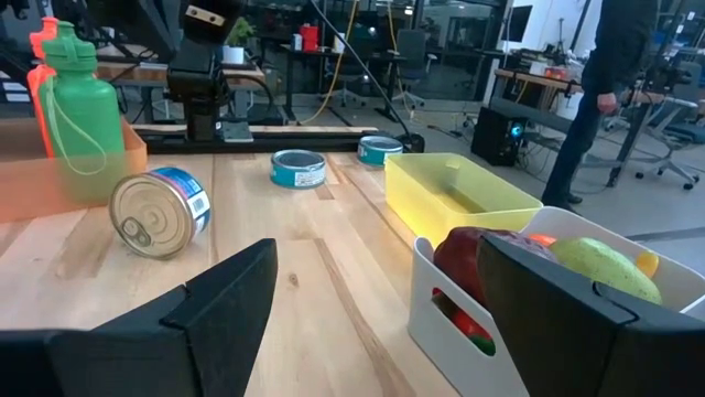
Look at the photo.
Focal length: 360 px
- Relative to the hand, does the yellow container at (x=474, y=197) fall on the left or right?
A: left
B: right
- B
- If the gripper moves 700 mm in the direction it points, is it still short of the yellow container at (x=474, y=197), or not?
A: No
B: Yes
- A
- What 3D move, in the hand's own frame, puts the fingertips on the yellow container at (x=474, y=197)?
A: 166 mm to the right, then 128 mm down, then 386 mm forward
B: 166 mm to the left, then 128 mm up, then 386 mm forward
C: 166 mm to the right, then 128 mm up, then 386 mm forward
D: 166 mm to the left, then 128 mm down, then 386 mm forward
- A
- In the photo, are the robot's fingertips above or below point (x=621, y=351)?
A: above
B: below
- A
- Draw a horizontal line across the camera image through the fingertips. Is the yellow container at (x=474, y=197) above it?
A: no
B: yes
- B
